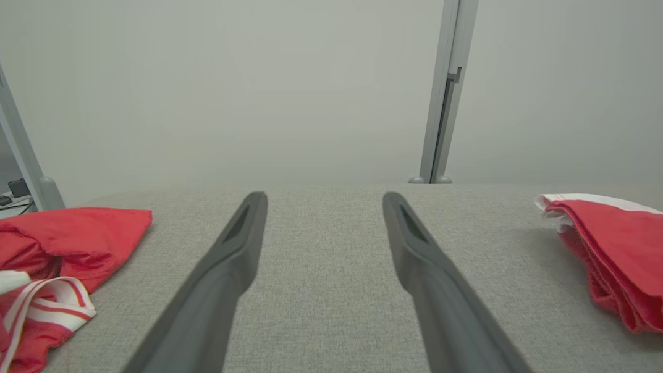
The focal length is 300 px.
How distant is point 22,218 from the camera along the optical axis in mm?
278

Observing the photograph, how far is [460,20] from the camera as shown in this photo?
607 mm

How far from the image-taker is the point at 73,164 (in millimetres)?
756

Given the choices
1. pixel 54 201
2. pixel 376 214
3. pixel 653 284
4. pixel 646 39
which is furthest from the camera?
pixel 54 201

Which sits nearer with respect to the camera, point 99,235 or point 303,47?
point 99,235

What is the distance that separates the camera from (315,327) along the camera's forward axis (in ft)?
0.756

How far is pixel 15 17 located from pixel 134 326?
783mm

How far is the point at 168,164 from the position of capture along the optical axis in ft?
2.482

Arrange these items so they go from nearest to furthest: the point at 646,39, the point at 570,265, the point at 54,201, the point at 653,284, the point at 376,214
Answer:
the point at 653,284 < the point at 570,265 < the point at 376,214 < the point at 646,39 < the point at 54,201

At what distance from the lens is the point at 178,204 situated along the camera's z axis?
0.413 meters

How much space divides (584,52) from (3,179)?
2047mm

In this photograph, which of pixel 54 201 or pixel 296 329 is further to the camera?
pixel 54 201

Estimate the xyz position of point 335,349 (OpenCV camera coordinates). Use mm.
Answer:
(3, 116, 215)

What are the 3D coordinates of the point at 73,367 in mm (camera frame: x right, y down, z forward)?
(-180, 127, 205)

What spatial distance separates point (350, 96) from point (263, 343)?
563 mm

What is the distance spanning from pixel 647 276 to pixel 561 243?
0.346ft

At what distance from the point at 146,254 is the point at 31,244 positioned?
0.303ft

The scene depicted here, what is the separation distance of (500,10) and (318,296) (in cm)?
66.9

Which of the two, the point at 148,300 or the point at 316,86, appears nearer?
the point at 148,300

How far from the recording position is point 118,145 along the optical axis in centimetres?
73.1

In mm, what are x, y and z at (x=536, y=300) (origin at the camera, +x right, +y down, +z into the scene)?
(171, 95, 248)

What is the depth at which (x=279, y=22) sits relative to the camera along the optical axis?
1.994 feet

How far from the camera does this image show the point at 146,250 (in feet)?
1.042
